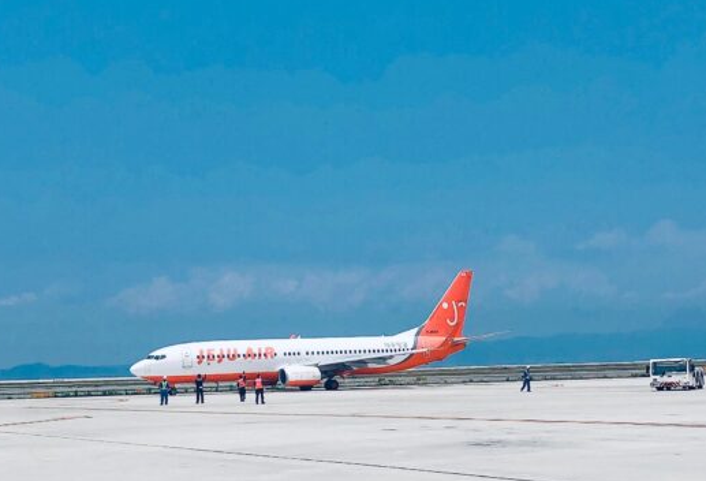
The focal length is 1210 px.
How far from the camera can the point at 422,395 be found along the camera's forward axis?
72486mm

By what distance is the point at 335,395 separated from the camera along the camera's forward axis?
78794 millimetres

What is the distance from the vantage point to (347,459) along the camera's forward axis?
99.8ft

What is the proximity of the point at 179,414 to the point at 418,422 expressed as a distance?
16.6 metres

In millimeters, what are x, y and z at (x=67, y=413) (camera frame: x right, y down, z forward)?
(-14323, 8674, 60914)

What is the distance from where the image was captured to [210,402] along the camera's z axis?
72.0 meters

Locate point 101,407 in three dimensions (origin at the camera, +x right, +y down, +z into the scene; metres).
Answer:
(-13.93, 9.28, 67.29)

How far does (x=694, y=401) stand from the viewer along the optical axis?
189ft

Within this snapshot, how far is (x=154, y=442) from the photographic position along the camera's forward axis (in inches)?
1535

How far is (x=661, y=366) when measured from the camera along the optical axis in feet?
251

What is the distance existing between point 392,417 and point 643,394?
79.4 feet

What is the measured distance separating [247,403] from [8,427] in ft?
67.4

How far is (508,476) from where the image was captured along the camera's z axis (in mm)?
25696

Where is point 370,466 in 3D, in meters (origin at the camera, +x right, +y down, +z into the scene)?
(0.42, 5.30, 28.43)

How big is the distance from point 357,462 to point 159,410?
3447 cm

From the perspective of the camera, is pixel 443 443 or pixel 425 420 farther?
pixel 425 420

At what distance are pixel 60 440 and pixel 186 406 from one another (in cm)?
2640

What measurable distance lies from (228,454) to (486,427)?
1156 cm

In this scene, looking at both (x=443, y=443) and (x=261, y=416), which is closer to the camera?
(x=443, y=443)

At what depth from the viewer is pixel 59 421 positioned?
53.2 metres
